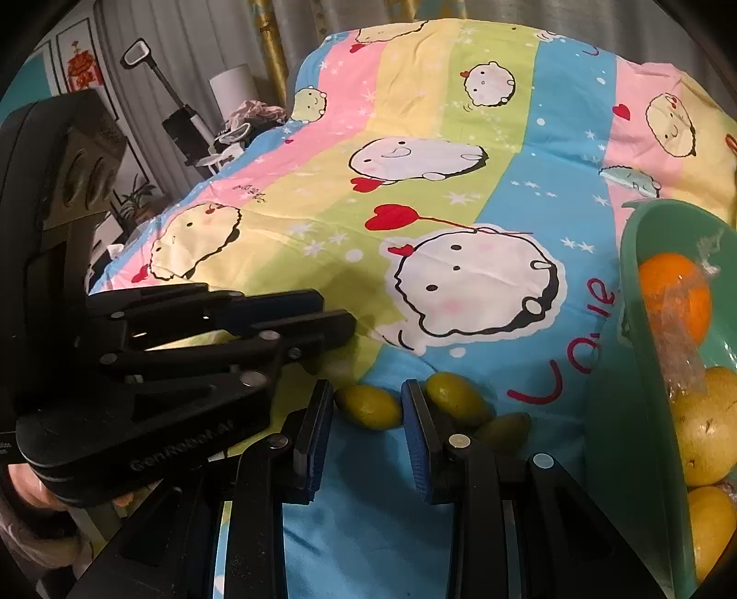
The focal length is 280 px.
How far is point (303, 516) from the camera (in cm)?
9.7
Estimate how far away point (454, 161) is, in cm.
27.1
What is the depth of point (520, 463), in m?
0.068
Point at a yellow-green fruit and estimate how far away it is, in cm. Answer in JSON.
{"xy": [369, 408], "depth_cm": 11.2}
